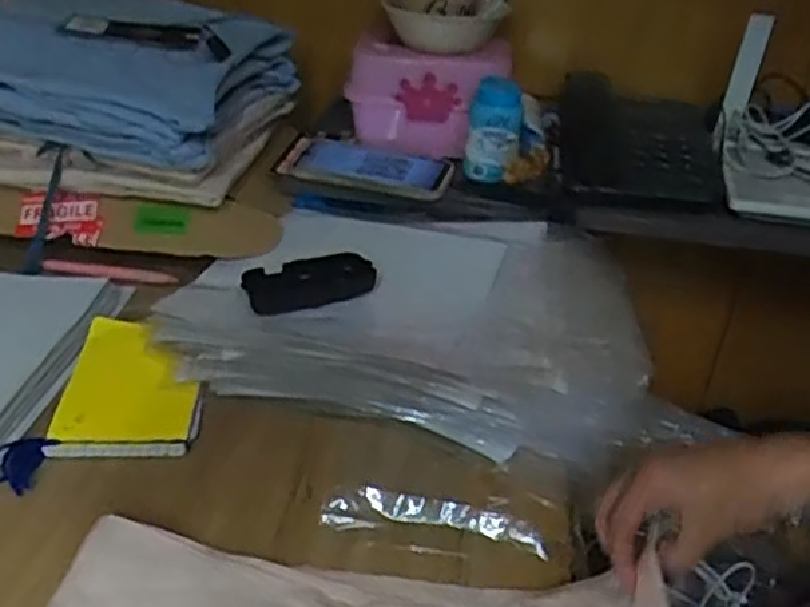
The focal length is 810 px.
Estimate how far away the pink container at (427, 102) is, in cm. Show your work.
Endpoints: (348, 75), (511, 74)
Physical size ≈ 17.1 cm
Size in the image = √((511 - 348)² + (75 - 74)²) = 163 px
Distance = focal length · physical size / size in the image = 810 · 17.1 / 163 = 85.0 cm
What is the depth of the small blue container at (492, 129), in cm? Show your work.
Endpoints: (500, 76), (488, 183)
Physical size ≈ 10.7 cm
Size in the image = √((500 - 488)² + (183 - 76)²) = 108 px
Distance = focal length · physical size / size in the image = 810 · 10.7 / 108 = 80.2 cm
